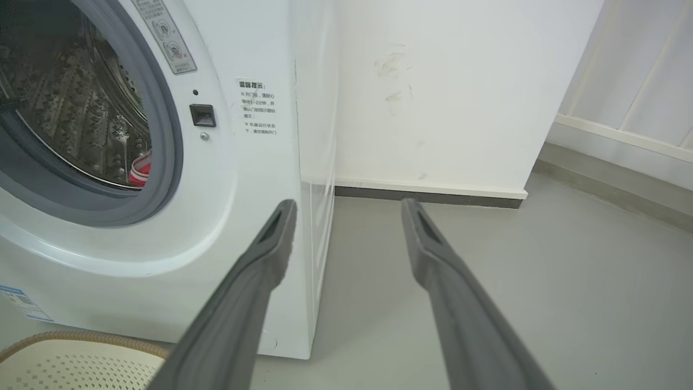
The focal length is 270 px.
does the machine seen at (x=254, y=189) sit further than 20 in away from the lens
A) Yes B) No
B
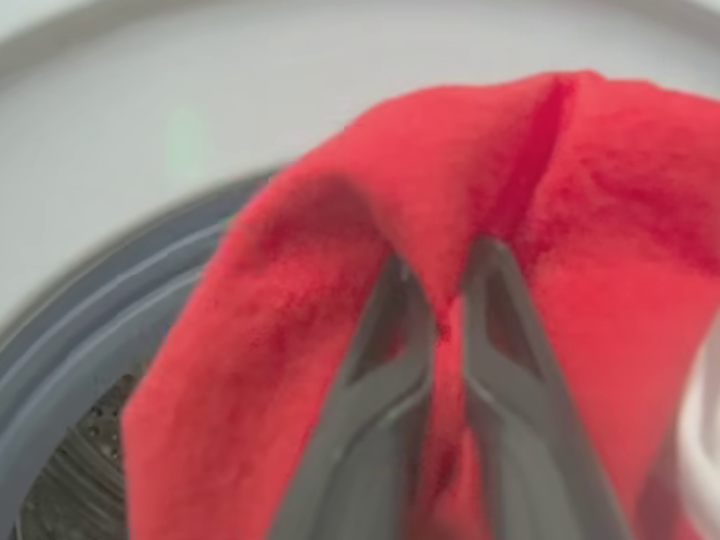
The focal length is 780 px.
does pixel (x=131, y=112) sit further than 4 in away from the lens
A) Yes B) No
A
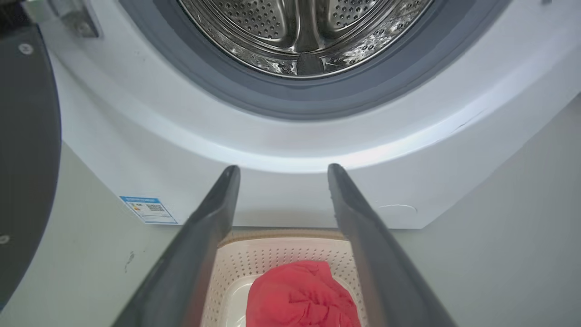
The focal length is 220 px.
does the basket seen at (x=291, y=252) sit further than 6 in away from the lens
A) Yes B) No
A
